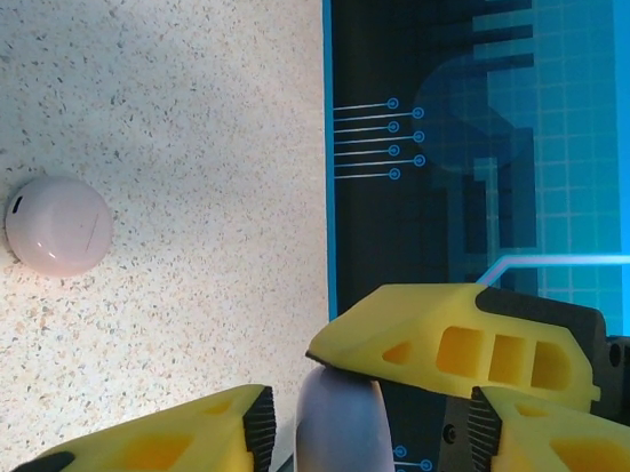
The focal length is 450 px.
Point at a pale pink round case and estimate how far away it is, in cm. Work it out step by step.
Position in the image: (57, 226)
Edges: (58, 177), (58, 277)
Size in pixels = 277 - 177 = 100 px
Actual size ≈ 4.8 cm
Distance = focal length · actual size / size in pixels = 450 · 4.8 / 100 = 21.6 cm
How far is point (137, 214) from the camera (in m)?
0.28
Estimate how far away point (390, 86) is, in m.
0.69
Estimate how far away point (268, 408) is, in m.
0.09
